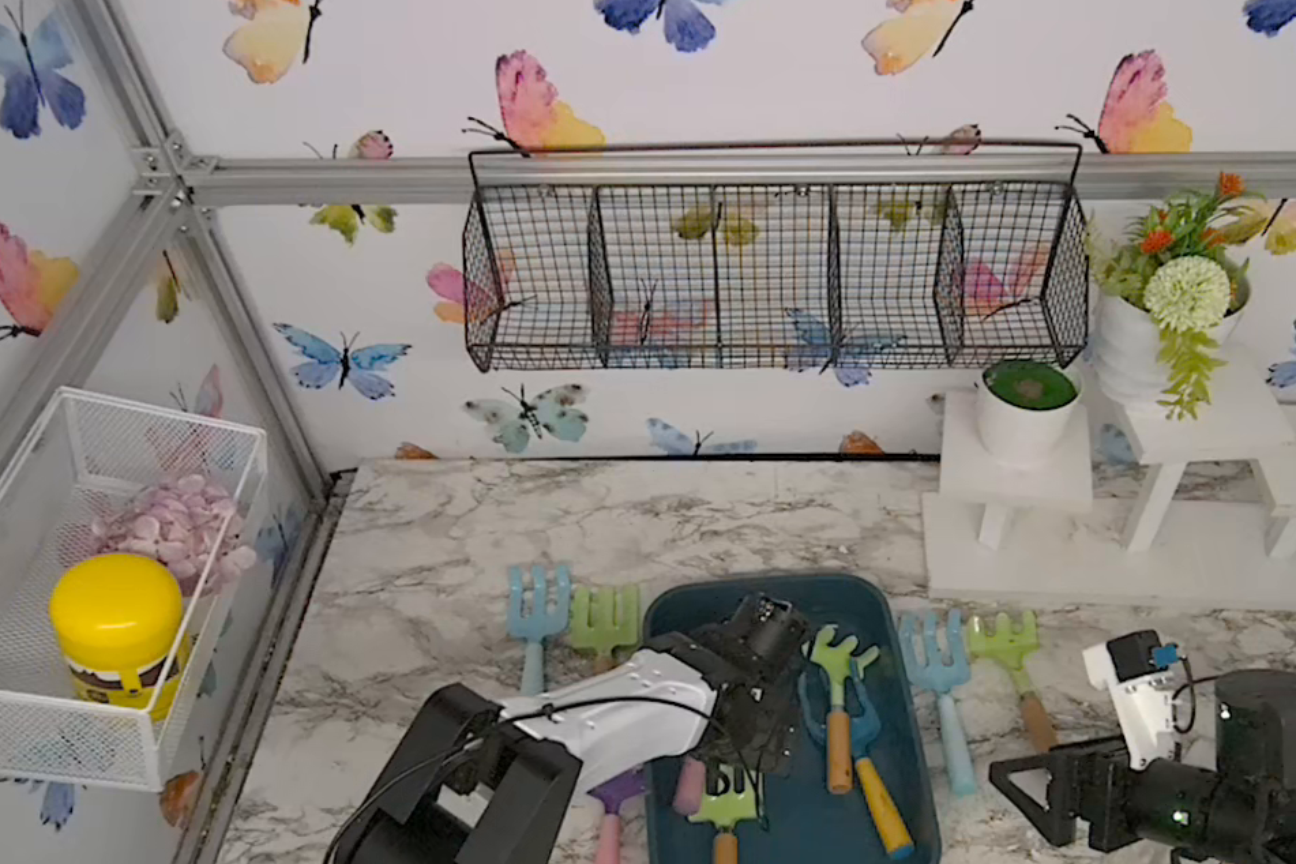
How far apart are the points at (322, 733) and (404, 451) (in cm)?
39.4
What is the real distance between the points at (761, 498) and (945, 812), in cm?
44.5
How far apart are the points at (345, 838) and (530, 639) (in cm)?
54.3
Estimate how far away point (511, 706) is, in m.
0.58
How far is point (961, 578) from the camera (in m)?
1.11
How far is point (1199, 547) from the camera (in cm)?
114.1
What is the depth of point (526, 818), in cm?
51.7
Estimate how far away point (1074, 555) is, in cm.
115.5
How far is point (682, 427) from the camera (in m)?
1.26
